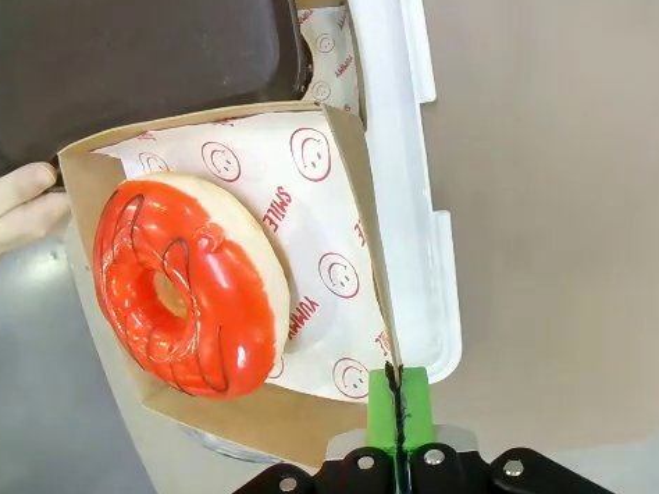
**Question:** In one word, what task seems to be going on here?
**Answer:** Packing

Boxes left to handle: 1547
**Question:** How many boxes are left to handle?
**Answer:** 1547 boxes

**Question:** What is the depth value of the brown cardboard tray at (330,169)? A rough figure will do.
**Answer:** From the lens, the brown cardboard tray at (330,169) is about 150 millimeters away.

**Question:** Which is farther out, the spot at pixel (193,277) or the spot at pixel (70,395)?
**Answer:** Between the spot at pixel (193,277) and the spot at pixel (70,395), the object deeper in the scene is the spot at pixel (70,395).

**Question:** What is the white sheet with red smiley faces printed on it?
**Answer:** It is a paper liner for the cardboard box.

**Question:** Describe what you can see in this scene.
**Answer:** A donut with shiny red-orange glaze and dark drizzle sits in a brown cardboard box lined with white paper printed with red smiley faces. Green-tipped gripper jaws are at the edge of the box, with a white plastic container or lid beside it. A dark tray and a person's fingers are also in view.

